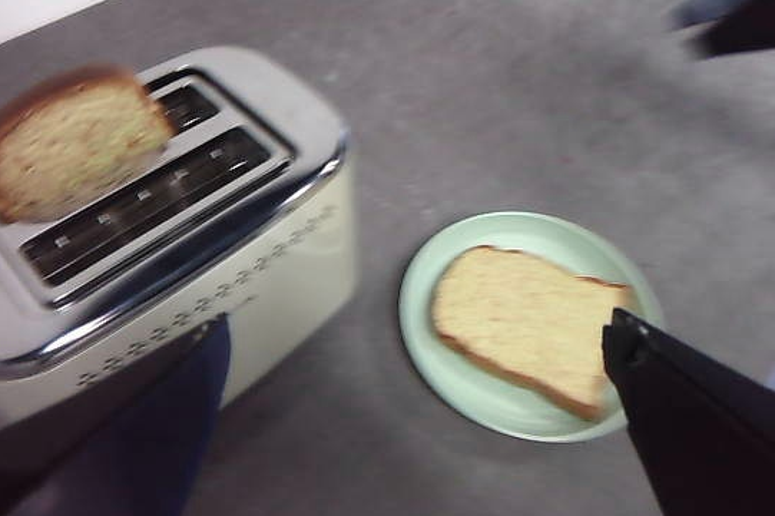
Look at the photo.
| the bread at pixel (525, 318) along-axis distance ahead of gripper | 33 cm |
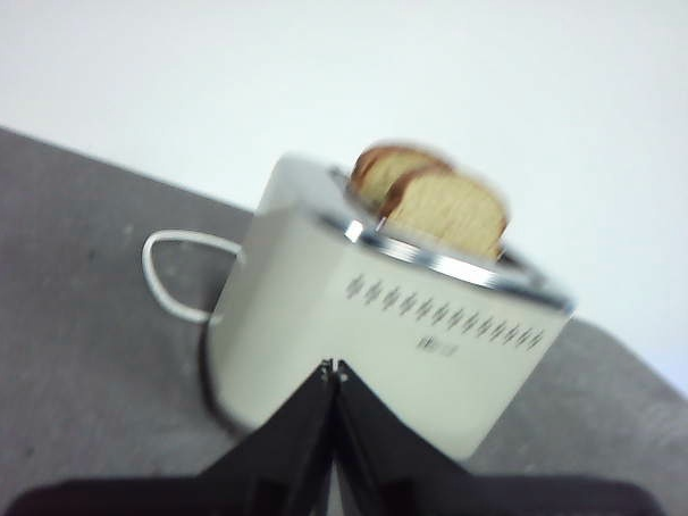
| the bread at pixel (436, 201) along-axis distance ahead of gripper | 29 cm |
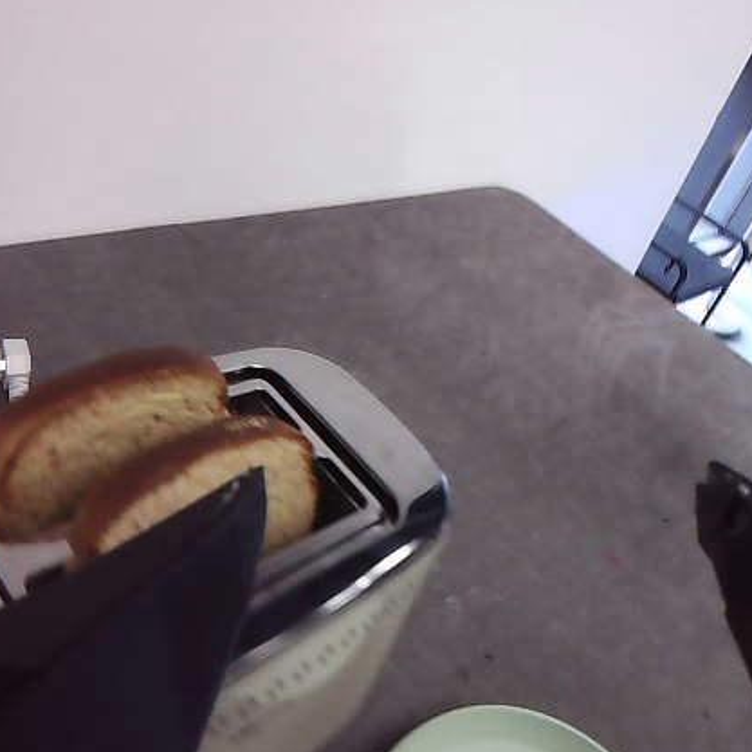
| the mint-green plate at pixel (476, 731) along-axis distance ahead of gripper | 26 cm |
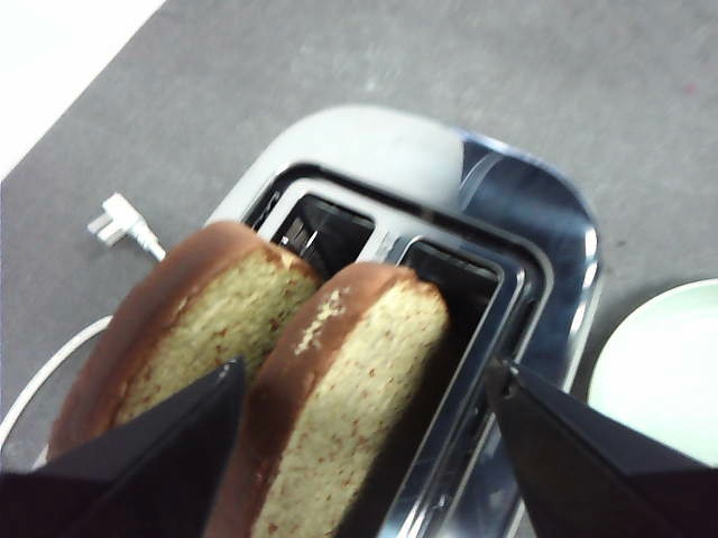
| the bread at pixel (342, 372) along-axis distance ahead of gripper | 1 cm |
